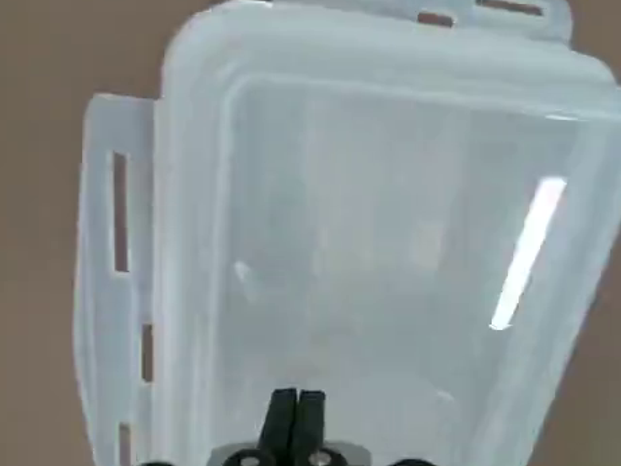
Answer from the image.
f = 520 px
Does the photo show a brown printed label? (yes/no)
No
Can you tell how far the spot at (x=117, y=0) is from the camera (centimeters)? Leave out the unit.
25.7
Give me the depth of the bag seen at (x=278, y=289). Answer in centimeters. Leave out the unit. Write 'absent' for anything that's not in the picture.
absent
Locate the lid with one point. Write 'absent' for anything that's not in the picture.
(x=399, y=216)
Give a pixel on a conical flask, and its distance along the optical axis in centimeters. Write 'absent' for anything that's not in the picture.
absent
